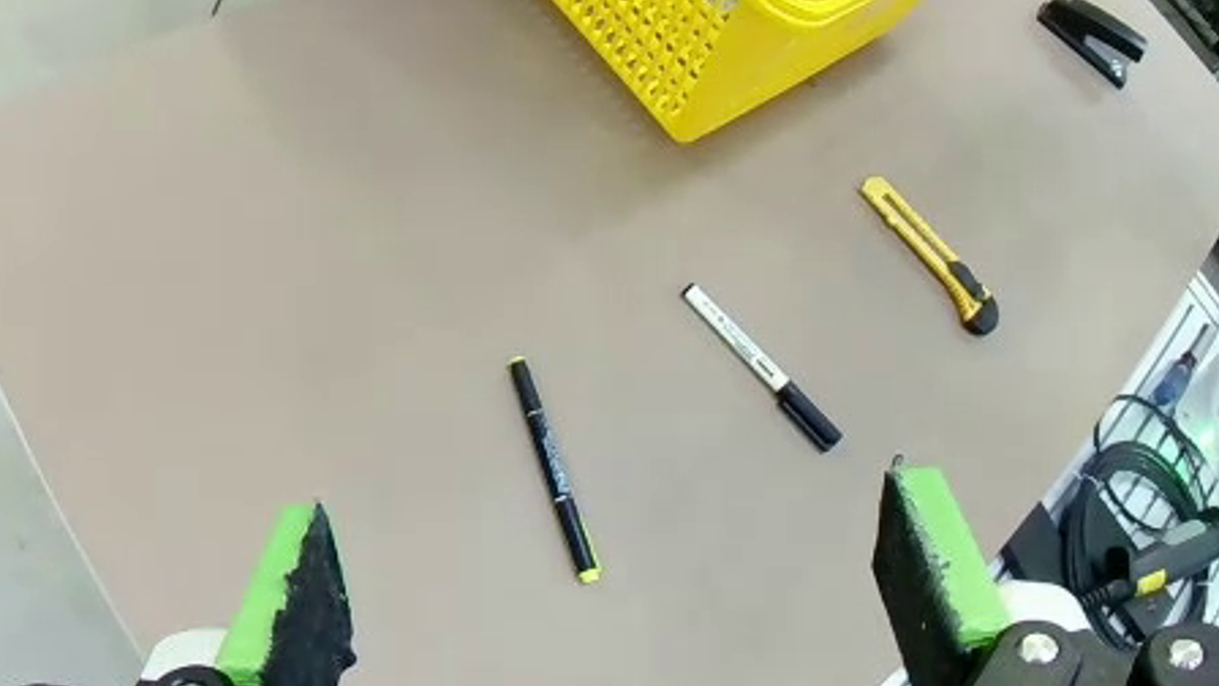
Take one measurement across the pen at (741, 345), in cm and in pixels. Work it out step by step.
Real size ≈ 13.8 cm
Edge pixels: (687, 286), (833, 444)
Size in the image = √((833 − 687)² + (444 − 286)²) = 215 px
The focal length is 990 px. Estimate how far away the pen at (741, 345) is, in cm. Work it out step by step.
Distance = focal length × real size ÷ size in the image = 990 × 13.8 ÷ 215 = 63.5 cm
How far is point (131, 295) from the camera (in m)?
0.527
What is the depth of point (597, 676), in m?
0.487
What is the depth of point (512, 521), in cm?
52.1
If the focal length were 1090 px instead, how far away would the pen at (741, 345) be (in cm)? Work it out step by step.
Distance = focal length × real size ÷ size in the image = 1090 × 13.8 ÷ 215 = 70.0 cm
